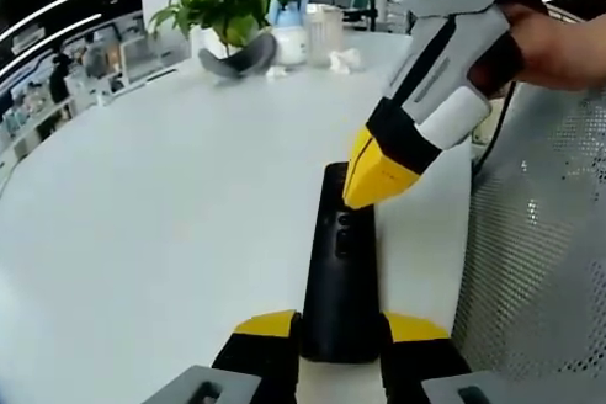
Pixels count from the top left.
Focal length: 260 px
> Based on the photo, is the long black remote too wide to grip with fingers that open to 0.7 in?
Yep.
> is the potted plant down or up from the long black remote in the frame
Up.
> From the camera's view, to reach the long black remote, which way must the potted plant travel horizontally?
Right.
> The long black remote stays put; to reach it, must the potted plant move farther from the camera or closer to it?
Closer.
